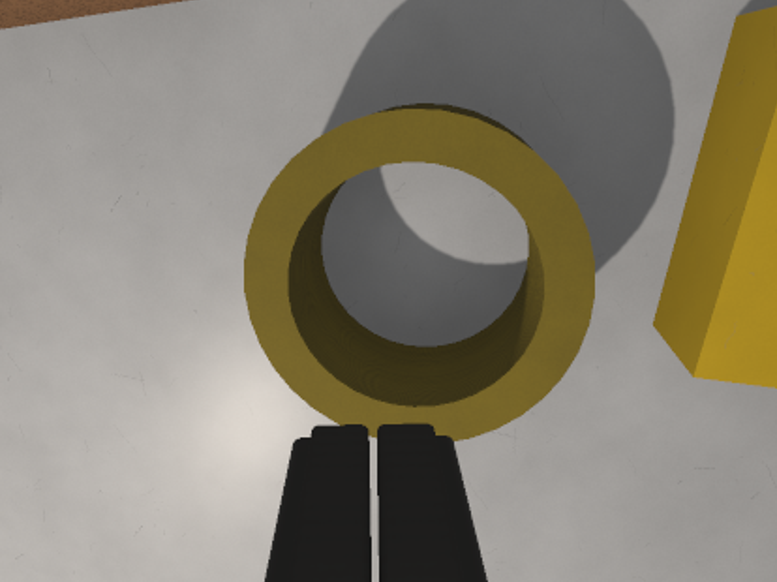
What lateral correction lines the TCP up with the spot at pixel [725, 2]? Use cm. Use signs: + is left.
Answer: -10.7
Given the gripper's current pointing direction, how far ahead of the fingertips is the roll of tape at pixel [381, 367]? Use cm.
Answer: 12.1
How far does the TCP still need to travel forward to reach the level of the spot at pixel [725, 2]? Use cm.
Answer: 13.0
